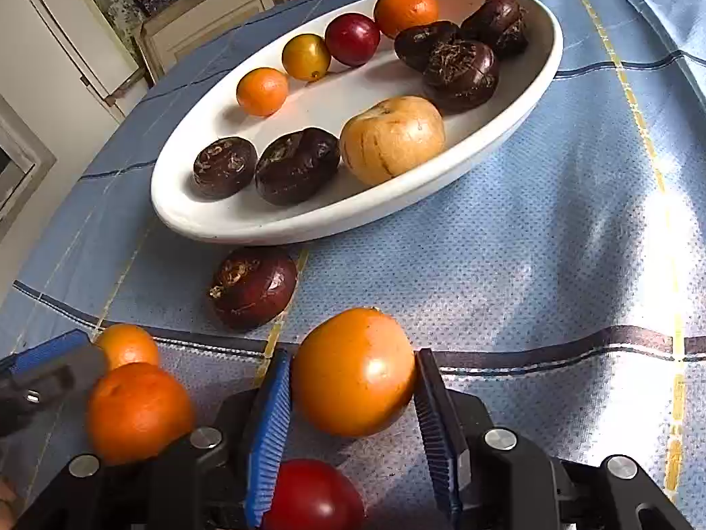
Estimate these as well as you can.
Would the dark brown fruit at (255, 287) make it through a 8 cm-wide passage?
yes
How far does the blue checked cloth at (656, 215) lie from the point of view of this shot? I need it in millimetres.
Roughly 122 mm.
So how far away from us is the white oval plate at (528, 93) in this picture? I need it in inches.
About 5.4 in from the camera.
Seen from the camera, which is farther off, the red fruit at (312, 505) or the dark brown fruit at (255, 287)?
It would be the dark brown fruit.
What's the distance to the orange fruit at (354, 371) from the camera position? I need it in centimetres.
Somewhere near 10.3 cm.
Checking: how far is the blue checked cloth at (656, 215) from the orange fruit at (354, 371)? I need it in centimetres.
About 12.1 cm.
